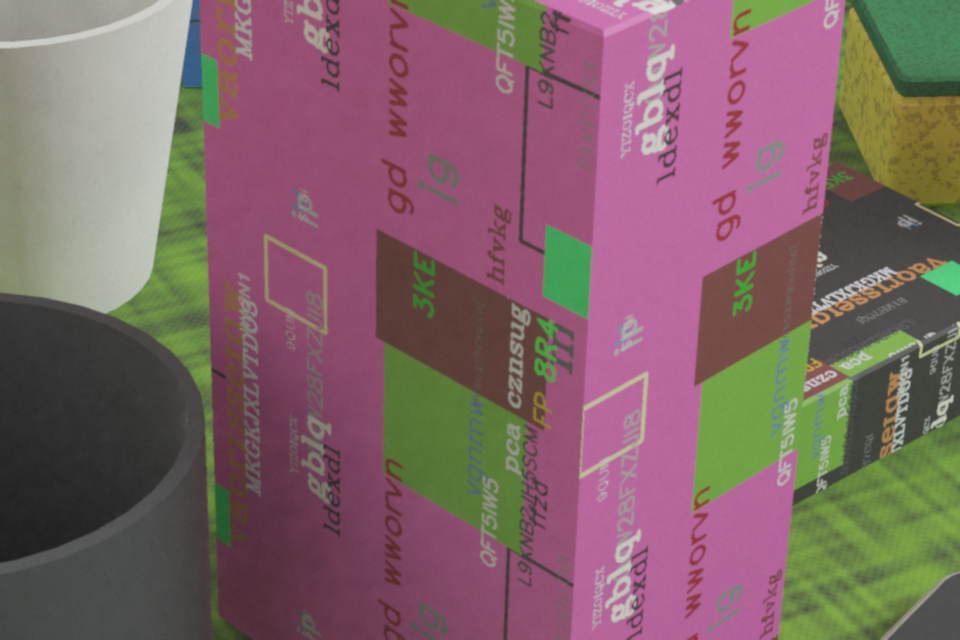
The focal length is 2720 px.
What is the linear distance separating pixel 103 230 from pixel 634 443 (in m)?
0.218

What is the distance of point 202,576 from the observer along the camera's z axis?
0.485m

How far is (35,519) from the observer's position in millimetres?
537

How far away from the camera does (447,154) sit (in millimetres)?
460

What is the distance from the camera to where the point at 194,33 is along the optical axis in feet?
2.516

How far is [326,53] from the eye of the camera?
47.3 centimetres

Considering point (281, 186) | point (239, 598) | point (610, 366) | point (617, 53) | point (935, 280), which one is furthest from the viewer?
point (935, 280)

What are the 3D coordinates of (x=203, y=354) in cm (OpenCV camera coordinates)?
(-6.7, 0.8, 65.6)

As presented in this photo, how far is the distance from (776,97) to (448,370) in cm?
7.5

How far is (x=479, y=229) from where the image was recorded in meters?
0.461

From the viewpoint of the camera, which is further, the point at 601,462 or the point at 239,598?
the point at 239,598

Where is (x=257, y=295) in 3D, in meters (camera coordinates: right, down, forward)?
(-0.042, -0.005, 0.515)

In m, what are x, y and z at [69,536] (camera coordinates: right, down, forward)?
(-0.081, 0.043, 0.537)

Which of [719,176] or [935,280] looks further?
[935,280]

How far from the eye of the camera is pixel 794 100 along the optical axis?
0.469m

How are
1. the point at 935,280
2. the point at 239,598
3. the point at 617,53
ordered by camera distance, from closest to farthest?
1. the point at 617,53
2. the point at 239,598
3. the point at 935,280

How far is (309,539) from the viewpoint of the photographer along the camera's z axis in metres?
0.533

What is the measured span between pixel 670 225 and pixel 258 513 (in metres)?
0.127

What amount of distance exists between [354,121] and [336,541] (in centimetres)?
9.3

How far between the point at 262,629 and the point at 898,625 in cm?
13.1

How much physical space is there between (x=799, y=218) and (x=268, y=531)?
0.129m

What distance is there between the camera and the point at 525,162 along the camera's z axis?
0.446 metres
